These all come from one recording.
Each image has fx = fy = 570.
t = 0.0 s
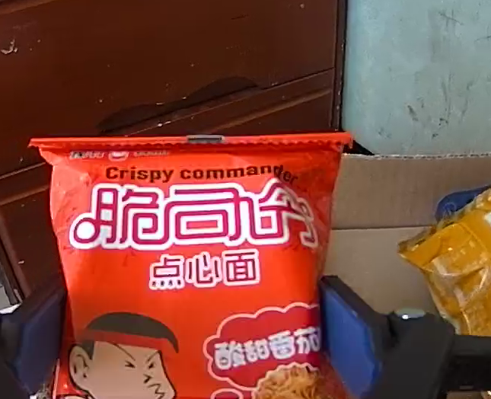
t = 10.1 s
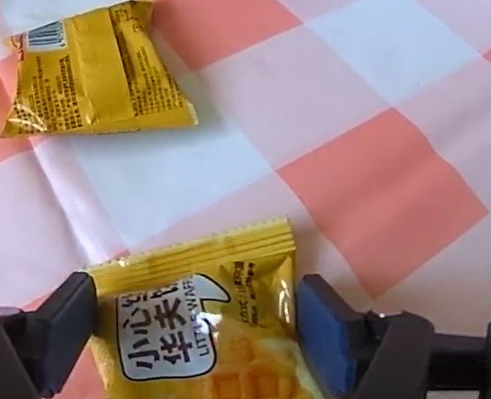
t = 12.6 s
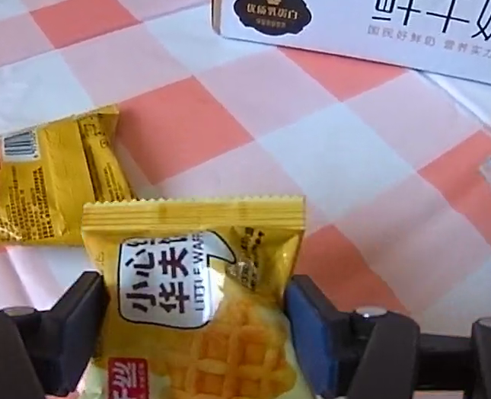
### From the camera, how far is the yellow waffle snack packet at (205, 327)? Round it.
I'd say 14 centimetres.

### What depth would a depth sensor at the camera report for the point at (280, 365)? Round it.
It's roughly 14 centimetres from the lens.

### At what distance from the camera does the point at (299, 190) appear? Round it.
Roughly 25 centimetres from the viewpoint.

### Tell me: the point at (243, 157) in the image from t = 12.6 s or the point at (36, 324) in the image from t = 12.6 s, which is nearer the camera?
It looks like the point at (36, 324) in the image from t = 12.6 s is nearer.

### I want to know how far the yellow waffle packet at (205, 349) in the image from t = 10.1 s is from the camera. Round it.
14 centimetres, roughly.

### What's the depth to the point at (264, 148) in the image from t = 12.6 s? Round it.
26 centimetres from the camera.

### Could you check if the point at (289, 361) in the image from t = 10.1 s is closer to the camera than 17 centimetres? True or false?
True.

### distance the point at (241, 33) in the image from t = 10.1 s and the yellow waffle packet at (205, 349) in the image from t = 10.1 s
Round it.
The distance is about 14 centimetres.

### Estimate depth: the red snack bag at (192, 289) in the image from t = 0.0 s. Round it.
The depth is 13 centimetres.

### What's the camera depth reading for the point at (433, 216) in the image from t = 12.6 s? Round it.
The camera is 25 centimetres from the point at (433, 216) in the image from t = 12.6 s.

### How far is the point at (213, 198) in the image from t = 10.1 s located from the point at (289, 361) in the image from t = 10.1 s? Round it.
Around 7 centimetres, point to point.

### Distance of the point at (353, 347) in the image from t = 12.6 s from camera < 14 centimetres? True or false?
True.

